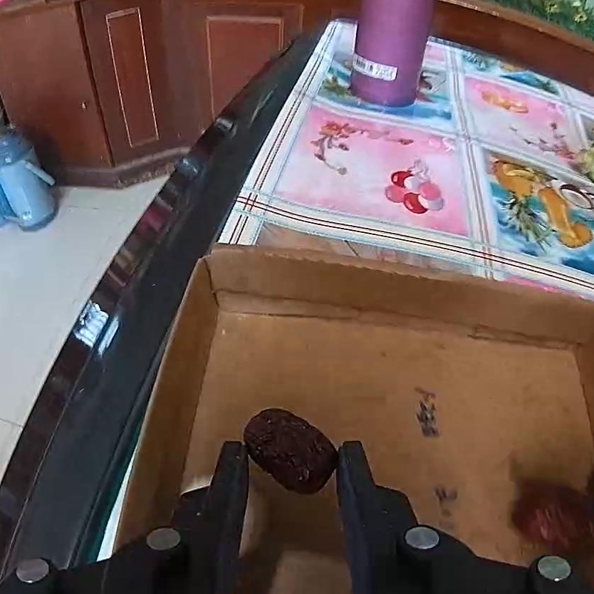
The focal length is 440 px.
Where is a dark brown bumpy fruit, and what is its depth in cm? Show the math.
Location: (289, 449)
Edge pixels: (251, 417), (329, 481)
Apparent size = √((329 − 251)² + (481 − 417)²) = 101 px
Actual size ≈ 2.9 cm
Depth = focal length × actual size ÷ apparent size = 440 × 2.9 ÷ 101 = 12.6 cm
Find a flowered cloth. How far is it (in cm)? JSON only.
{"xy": [508, 159], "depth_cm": 31.4}
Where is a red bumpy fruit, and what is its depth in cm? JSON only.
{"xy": [551, 512], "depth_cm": 13.8}
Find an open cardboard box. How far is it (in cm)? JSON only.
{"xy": [394, 295], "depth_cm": 19.4}
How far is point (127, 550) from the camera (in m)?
0.075
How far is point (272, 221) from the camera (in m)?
0.249
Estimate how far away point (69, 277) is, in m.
1.195
